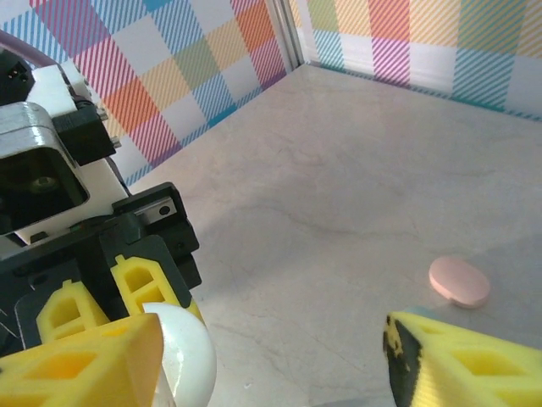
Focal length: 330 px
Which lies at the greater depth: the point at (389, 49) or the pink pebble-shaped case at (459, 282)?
the point at (389, 49)
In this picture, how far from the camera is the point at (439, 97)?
61.3cm
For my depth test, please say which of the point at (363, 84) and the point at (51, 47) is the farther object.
the point at (363, 84)
